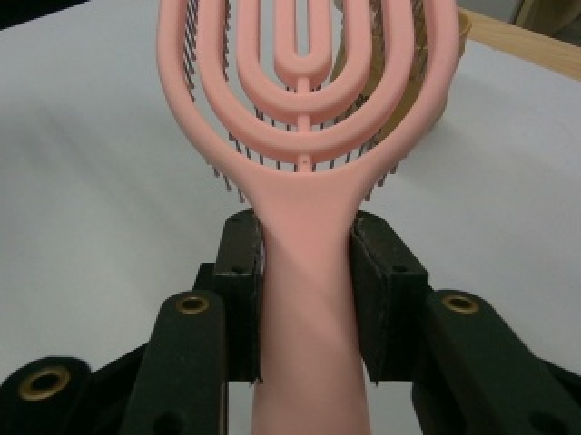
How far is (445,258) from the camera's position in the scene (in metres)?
0.23

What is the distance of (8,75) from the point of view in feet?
1.21

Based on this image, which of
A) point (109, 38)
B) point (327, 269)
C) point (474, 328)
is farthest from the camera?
point (109, 38)

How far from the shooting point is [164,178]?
0.895ft

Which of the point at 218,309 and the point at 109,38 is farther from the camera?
the point at 109,38

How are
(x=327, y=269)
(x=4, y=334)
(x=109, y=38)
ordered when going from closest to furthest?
(x=327, y=269) < (x=4, y=334) < (x=109, y=38)

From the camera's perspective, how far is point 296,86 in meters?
0.11

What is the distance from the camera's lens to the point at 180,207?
0.838 ft

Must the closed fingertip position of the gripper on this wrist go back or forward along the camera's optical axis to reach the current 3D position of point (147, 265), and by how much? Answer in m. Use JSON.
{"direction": "forward", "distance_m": 0.115}

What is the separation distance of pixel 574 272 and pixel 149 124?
301mm

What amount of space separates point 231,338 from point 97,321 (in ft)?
0.53

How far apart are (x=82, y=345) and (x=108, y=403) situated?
0.16m

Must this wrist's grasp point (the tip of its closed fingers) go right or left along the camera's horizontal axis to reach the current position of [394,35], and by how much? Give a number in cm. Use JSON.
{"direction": "right", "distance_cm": 2.4}

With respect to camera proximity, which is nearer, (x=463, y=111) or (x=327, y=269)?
(x=327, y=269)

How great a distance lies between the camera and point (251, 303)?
0.250 ft

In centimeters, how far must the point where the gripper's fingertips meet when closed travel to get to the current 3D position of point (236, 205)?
14.8

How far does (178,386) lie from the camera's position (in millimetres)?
52

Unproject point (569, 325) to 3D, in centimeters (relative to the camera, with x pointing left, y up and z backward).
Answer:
(-13.6, -5.3, -20.0)

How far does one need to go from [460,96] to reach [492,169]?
8.4 centimetres

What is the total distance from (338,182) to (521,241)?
18.0 cm

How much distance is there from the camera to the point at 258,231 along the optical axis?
94 mm

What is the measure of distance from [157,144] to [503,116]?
26.4 cm

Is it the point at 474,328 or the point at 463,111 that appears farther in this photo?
the point at 463,111

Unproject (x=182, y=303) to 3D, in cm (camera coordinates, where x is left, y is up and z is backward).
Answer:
(2.0, -1.6, -7.0)

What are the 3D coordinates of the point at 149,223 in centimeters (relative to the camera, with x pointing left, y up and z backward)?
(9.0, -0.4, -24.8)

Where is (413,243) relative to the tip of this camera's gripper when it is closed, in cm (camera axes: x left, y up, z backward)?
(-6.8, -0.9, -12.0)

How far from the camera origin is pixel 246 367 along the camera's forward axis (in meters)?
0.08
